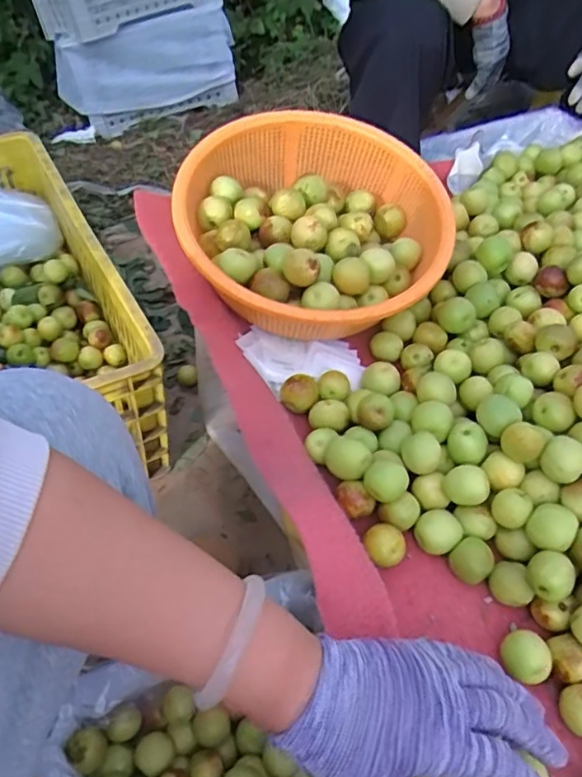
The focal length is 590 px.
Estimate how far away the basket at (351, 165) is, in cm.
58.9
